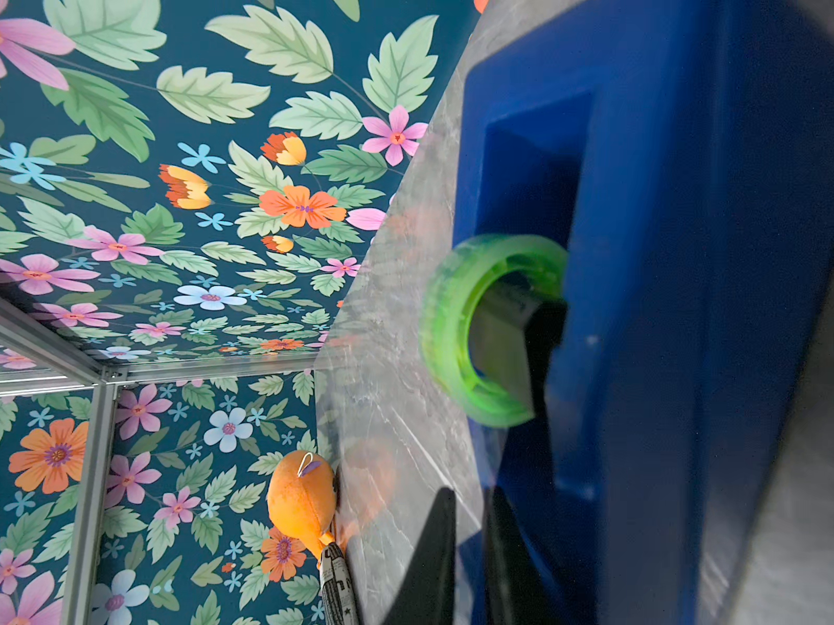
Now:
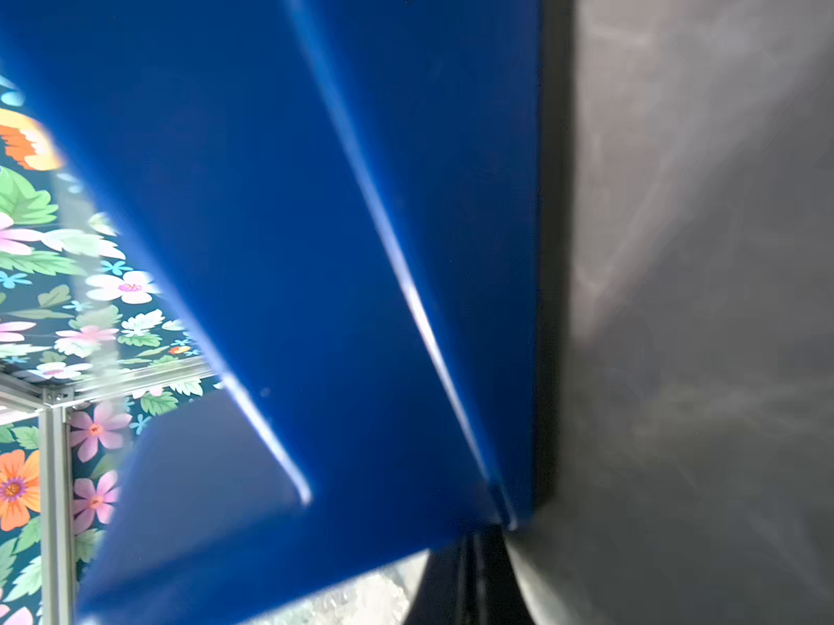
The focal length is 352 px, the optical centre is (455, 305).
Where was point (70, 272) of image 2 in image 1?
[169, 281]
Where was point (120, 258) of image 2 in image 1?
[213, 275]
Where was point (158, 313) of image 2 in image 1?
[223, 319]
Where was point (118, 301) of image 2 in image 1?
[197, 306]
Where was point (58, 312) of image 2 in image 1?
[145, 309]
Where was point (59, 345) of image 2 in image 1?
[133, 333]
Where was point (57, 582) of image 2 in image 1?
[83, 552]
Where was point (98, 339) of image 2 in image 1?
[166, 333]
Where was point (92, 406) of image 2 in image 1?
[139, 387]
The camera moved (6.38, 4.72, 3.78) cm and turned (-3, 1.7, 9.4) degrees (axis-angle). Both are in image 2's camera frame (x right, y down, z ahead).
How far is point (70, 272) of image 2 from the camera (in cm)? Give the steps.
Match in image 1: (169, 281)
Lens distortion: small
Corrected for the turn = (169, 281) rotated by (3, -1.7, -9.4) degrees = (149, 311)
Parallax in x = 149 - 70 = 79 px
Pixels from centre = 149 - 455 = -306 px
Depth = (focal length · move right - pixels from centre · move ahead) / parallax = (352 · 6.38 - (-306) · 3.78) / 79 = (2245.76 - (-1156.68)) / 79 = 3402.44 / 79 = 43.1 cm
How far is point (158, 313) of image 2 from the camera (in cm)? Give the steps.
Match in image 1: (223, 319)
Lens distortion: small
Corrected for the turn = (223, 319) rotated by (3, -1.7, -9.4) degrees = (213, 340)
Parallax in x = 213 - 158 = 55 px
Pixels from centre = 213 - 455 = -242 px
Depth = (focal length · move right - pixels from centre · move ahead) / parallax = (352 · 6.38 - (-242) · 3.78) / 55 = (2245.76 - (-914.76)) / 55 = 3160.52 / 55 = 57.5 cm
